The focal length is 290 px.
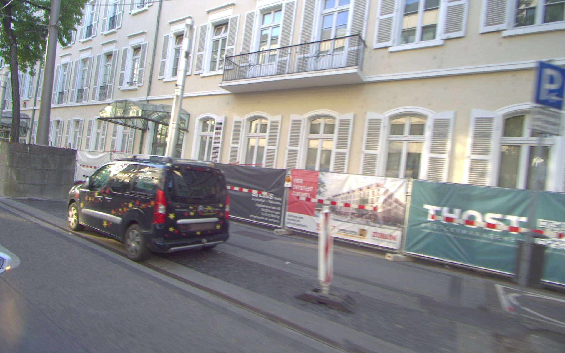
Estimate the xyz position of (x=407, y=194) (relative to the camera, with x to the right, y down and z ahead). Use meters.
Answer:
(3.10, 0.25, 7.28)

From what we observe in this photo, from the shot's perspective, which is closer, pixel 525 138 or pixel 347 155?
pixel 525 138

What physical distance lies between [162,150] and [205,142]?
2993 millimetres

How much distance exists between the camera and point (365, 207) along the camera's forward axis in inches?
306

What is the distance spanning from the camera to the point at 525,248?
418cm

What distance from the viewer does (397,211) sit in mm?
7447

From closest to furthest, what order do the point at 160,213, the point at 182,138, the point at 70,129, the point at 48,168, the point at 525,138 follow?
the point at 160,213 < the point at 525,138 < the point at 48,168 < the point at 182,138 < the point at 70,129

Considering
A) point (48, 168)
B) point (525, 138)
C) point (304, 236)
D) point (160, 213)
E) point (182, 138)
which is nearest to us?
point (160, 213)

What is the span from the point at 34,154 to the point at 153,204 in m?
8.46

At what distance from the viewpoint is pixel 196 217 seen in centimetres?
523

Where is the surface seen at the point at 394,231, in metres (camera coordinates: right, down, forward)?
(2.83, 1.16, 7.42)

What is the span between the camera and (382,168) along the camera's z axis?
332 inches

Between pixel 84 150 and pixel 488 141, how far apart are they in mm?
20652

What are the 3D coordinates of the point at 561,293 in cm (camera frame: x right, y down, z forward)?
(575, 216, 601)

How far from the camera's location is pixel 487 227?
6435 mm

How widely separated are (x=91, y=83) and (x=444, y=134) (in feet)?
65.5

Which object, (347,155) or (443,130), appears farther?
(347,155)

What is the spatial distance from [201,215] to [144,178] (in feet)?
3.81

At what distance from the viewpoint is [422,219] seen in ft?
23.3

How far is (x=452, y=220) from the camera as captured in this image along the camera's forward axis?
267 inches

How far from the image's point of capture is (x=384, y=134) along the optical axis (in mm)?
8427

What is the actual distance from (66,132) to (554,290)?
24.8 metres
